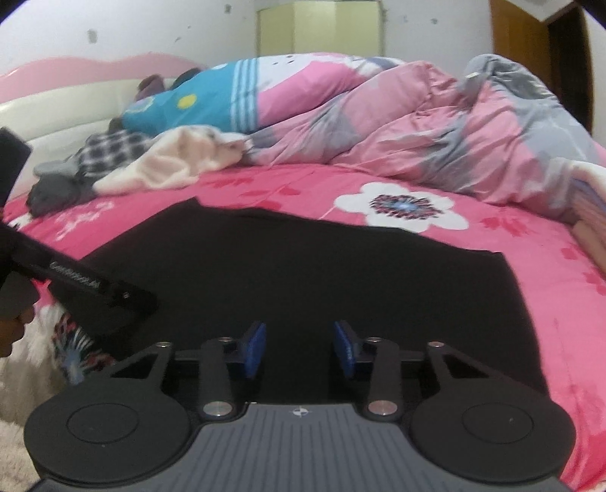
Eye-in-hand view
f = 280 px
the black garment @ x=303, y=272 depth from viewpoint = 0.258 m
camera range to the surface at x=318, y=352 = 0.163 m
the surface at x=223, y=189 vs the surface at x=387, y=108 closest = the surface at x=223, y=189
